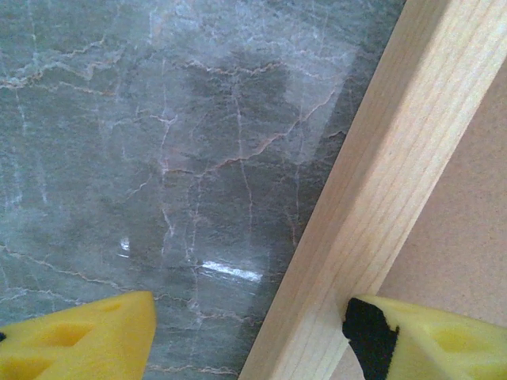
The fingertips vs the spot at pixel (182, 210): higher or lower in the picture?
In the picture, the fingertips appear lower than the spot at pixel (182, 210).

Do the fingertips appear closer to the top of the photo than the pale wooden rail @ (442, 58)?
No.

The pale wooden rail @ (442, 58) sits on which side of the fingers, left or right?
Compared with the jaws, the pale wooden rail @ (442, 58) is off to the right.

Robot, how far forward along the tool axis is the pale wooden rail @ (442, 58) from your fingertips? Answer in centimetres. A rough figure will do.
The approach depth from the fingertips to the pale wooden rail @ (442, 58) is about 1 centimetre.

